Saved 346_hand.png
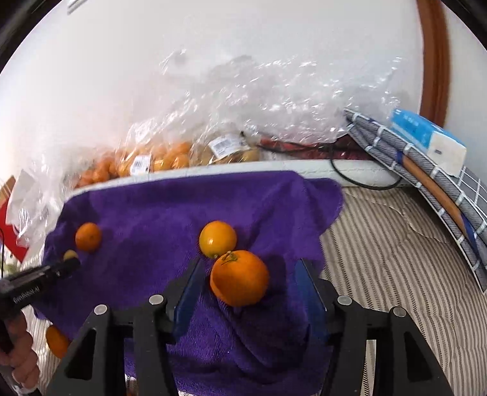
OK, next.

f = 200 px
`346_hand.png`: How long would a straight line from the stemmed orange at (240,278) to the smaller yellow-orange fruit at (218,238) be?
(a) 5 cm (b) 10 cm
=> (a) 5 cm
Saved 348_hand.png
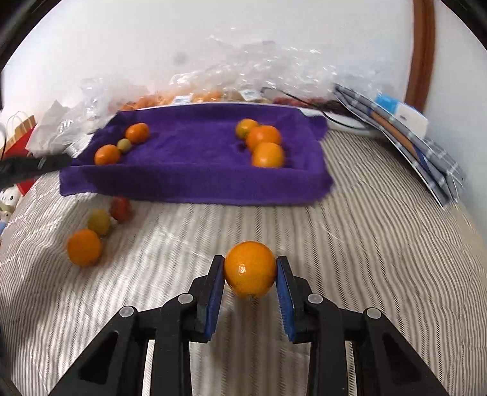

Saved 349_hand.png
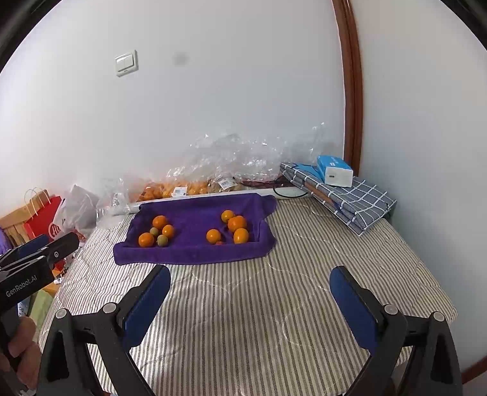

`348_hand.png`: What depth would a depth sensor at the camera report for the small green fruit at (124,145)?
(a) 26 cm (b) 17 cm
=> (a) 26 cm
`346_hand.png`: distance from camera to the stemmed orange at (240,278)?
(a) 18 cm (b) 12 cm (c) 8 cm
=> (b) 12 cm
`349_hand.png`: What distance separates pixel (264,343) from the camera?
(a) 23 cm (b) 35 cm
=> (a) 23 cm
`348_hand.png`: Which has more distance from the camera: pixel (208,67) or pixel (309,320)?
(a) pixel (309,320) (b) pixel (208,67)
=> (b) pixel (208,67)
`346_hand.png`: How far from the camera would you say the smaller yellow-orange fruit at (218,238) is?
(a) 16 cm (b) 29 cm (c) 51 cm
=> (a) 16 cm
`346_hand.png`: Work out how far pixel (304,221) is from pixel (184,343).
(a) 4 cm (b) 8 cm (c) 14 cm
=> (c) 14 cm
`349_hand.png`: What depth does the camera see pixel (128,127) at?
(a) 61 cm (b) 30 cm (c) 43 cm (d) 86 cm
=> (a) 61 cm
